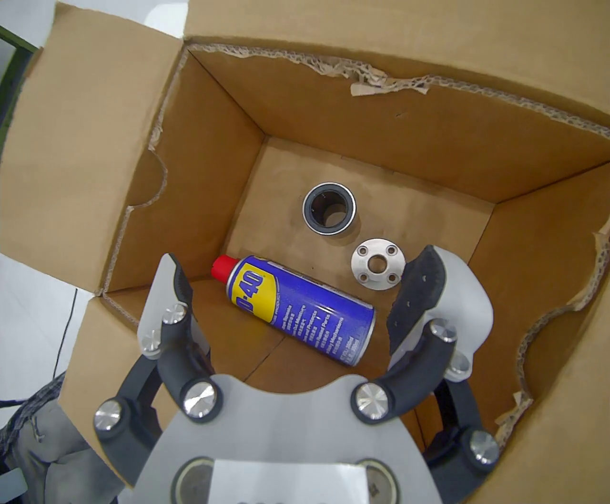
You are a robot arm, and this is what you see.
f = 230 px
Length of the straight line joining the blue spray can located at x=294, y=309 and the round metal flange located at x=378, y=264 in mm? ~104 mm
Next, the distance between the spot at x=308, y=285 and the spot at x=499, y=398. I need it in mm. ~168 mm
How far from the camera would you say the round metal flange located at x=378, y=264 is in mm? ~250 mm
